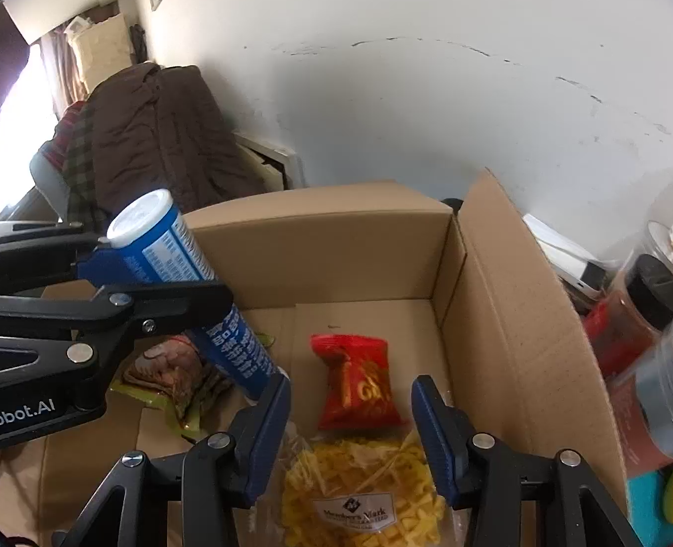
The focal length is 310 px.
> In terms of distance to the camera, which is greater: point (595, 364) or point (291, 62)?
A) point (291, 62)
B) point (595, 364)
A
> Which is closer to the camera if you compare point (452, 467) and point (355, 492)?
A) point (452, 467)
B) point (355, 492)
A
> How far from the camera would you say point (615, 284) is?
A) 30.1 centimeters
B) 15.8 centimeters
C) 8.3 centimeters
B
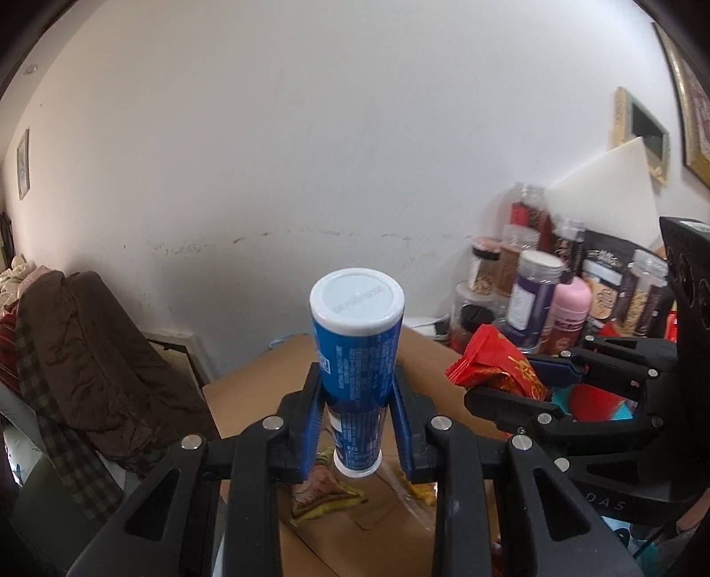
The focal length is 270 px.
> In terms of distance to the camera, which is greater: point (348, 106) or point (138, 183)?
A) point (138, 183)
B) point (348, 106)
A
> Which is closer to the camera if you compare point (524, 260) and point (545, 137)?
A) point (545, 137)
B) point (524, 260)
B
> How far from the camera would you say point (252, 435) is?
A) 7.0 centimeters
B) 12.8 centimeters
A
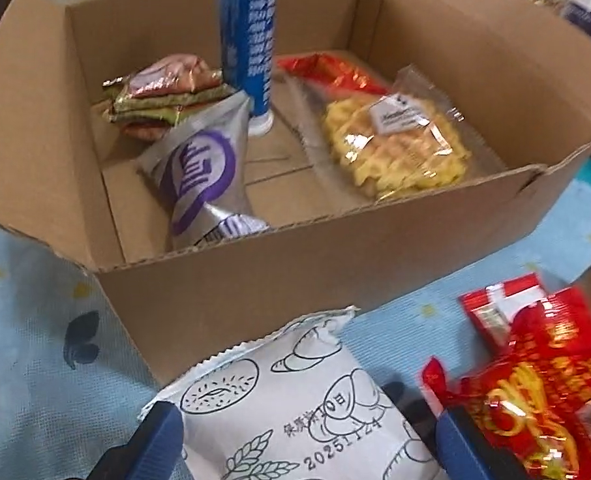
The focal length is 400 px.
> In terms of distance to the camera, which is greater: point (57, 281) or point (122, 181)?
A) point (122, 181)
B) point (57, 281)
A
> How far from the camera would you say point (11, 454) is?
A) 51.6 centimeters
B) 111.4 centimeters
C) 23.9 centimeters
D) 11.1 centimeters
D
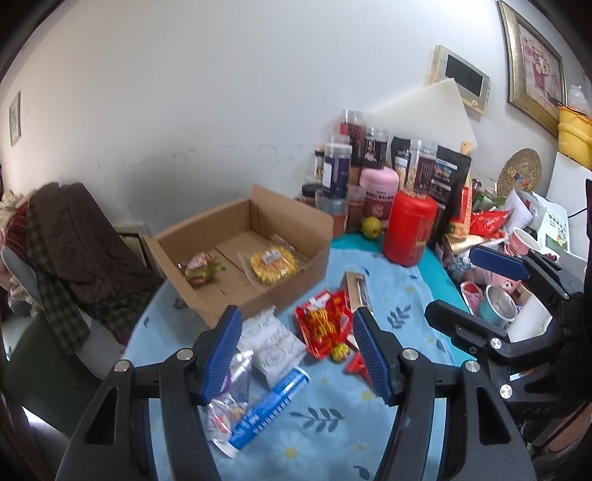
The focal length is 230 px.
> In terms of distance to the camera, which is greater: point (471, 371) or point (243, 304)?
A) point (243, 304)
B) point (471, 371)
A
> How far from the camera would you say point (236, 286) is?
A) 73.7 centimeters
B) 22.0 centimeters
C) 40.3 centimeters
C
